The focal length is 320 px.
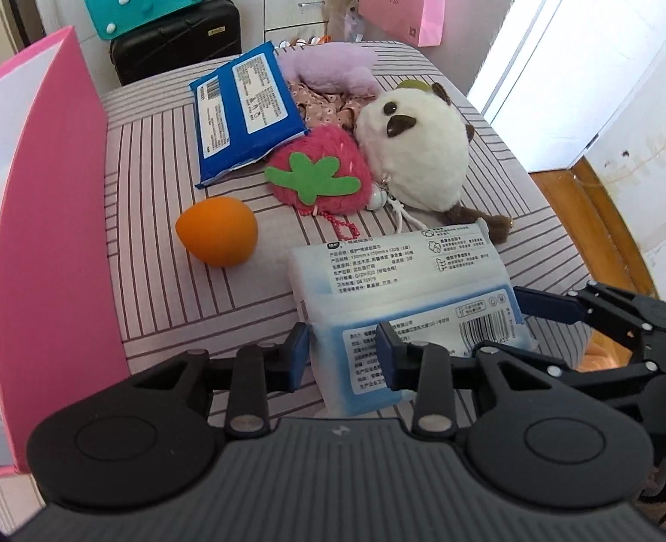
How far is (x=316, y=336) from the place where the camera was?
0.153 m

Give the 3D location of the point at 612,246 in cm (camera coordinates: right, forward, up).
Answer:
(136.4, 111.5, 9.7)

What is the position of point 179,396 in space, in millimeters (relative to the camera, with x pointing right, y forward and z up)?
(-38, 69, -32)

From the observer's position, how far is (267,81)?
21.0 cm

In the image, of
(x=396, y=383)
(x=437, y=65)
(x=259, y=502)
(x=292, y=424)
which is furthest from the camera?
(x=437, y=65)

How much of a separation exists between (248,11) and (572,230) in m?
1.539

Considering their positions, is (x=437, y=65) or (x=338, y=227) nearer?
(x=338, y=227)

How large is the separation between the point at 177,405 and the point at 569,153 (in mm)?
1643

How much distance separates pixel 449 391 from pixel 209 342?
0.137m

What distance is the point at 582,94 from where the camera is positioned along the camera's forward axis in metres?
0.723

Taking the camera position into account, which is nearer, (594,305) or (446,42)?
(594,305)

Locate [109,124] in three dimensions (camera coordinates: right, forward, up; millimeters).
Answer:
(-210, 221, 133)

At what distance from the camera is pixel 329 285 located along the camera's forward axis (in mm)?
163

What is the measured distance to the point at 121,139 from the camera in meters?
0.216

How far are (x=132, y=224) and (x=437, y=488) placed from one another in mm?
224

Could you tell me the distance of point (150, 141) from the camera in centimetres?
21.8

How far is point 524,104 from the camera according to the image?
0.739 m

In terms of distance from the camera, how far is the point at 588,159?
1.138 meters

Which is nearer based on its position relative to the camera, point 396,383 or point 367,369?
point 396,383

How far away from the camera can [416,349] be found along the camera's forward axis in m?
0.104

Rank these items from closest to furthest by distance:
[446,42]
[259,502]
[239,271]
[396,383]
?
[259,502], [396,383], [239,271], [446,42]

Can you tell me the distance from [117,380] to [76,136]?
6.20 inches

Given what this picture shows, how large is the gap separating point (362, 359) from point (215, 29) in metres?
0.855
